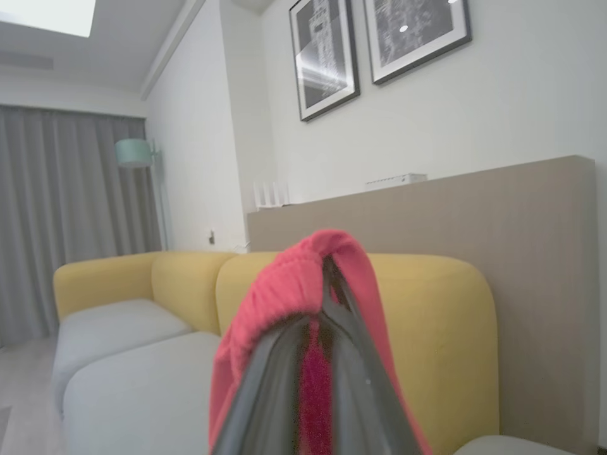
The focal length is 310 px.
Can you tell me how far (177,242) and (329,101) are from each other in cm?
196.0

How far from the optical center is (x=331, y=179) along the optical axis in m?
1.660

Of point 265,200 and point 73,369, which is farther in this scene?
point 265,200

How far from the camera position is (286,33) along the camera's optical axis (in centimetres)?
182.6

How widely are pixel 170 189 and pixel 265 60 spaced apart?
147.5 centimetres

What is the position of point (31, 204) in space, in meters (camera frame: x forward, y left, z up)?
(2.689, 2.373, 0.203)

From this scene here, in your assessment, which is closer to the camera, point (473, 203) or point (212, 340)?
point (473, 203)

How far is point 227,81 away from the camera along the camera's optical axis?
182.6 centimetres

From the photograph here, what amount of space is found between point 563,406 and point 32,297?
356.5cm

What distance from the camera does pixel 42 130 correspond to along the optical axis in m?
2.776

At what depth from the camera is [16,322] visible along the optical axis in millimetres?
2548

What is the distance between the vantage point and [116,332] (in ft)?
4.894

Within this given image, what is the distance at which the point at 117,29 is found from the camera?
7.737ft

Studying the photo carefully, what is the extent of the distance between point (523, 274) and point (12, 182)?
3608mm

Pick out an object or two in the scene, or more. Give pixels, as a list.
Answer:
- garment [292, 284]

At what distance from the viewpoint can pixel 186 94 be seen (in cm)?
233.8

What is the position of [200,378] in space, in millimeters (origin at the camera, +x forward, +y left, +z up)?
(900, 307, -449)

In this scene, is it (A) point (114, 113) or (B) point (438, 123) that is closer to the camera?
(B) point (438, 123)
